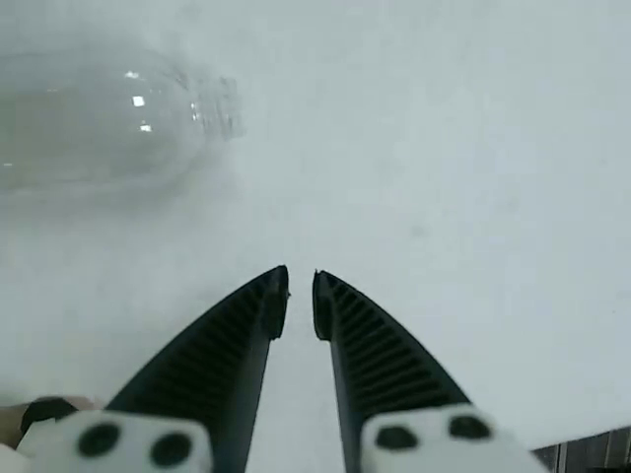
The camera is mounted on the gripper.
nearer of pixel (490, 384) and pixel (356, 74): Pixel (356, 74)
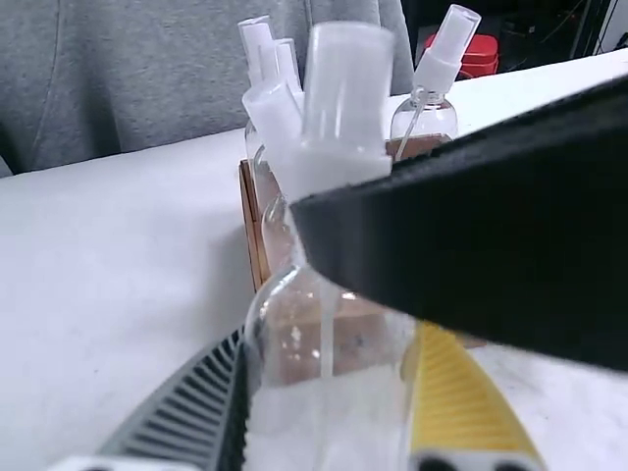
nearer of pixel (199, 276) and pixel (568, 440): Pixel (568, 440)
